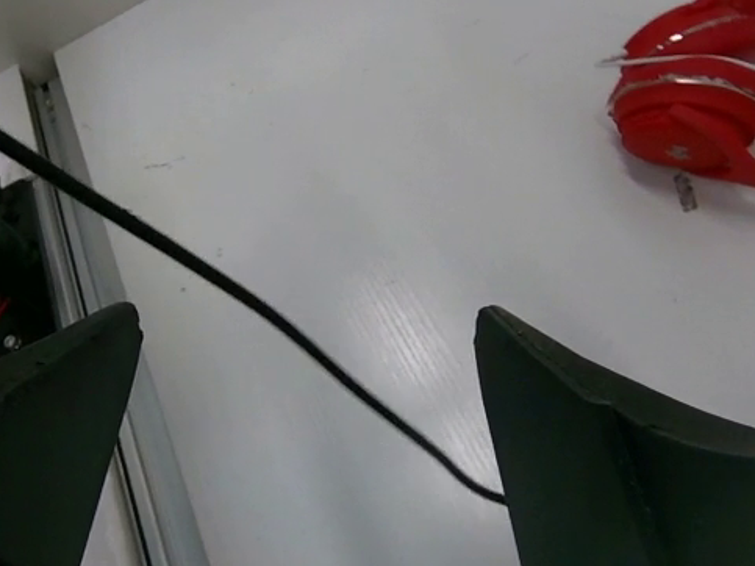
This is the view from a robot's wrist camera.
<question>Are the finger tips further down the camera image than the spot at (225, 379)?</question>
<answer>No.</answer>
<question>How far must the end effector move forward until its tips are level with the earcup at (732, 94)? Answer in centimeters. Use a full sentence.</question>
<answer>The gripper's remaining advance to be level with the earcup at (732, 94) is 21.4 cm.</answer>
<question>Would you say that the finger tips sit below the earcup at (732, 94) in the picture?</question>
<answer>Yes.</answer>
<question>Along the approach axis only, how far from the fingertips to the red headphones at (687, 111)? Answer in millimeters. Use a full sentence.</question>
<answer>Along the tool axis, the red headphones at (687, 111) sits beyond the tool tip by 211 mm.</answer>
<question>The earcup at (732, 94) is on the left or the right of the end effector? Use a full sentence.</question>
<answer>In this image, the earcup at (732, 94) sits on the gripper's right.</answer>
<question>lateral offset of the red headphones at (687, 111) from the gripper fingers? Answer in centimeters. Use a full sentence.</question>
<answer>The sideways correction needed to align the end effector with the red headphones at (687, 111) is 21.8 cm right.</answer>
